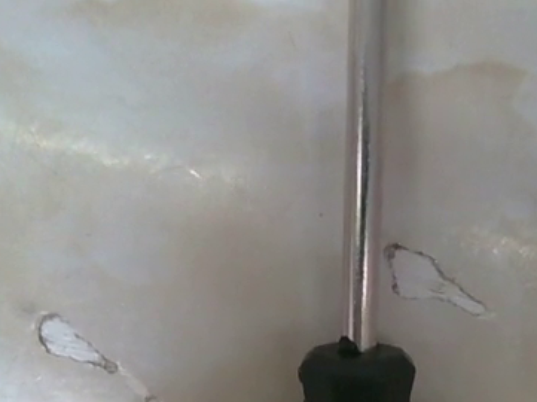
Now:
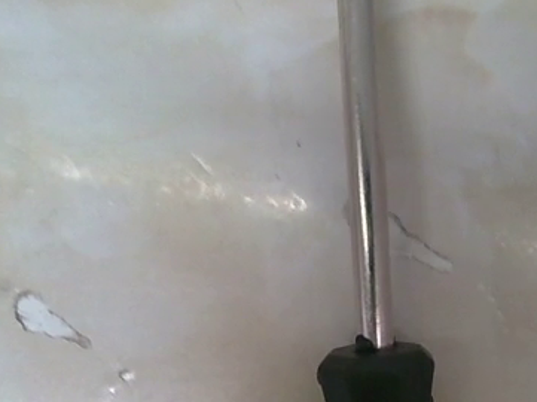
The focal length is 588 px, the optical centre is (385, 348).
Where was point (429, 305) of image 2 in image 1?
[458, 345]
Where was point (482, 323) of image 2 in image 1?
[507, 364]
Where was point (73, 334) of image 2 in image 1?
[100, 359]
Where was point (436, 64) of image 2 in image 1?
[483, 117]
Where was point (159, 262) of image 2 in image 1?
[194, 292]
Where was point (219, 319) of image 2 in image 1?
[252, 350]
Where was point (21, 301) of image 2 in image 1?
[46, 324]
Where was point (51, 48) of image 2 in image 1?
[94, 70]
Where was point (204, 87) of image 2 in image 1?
[252, 121]
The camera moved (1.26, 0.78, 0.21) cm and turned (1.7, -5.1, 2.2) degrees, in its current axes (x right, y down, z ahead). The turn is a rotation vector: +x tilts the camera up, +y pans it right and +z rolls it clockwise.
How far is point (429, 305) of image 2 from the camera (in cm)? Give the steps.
In image 1: (458, 345)
Lens distortion: small
Without the rotation = (458, 345) rotated by (-1.7, 5.1, -2.2) degrees = (512, 359)
Parallax in x = 512 - 429 = 83 px
Pixels from centre = 512 - 385 = 127 px
Depth = (focal length * move right - pixels from centre * move ahead) / parallax = (588 * 1.26 - 127 * 0.21) / 83 = (740.88 - 26.67) / 83 = 714.21 / 83 = 8.6 cm
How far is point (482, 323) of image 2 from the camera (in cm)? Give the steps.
In image 1: (507, 364)
Lens distortion: small
Without the rotation = (507, 364) rotated by (-1.7, 5.1, -2.2) degrees = (564, 376)
Parallax in x = 564 - 482 = 82 px
Pixels from centre = 564 - 385 = 179 px
Depth = (focal length * move right - pixels from centre * move ahead) / parallax = (588 * 1.26 - 179 * 0.21) / 82 = (740.88 - 37.59) / 82 = 703.29 / 82 = 8.6 cm
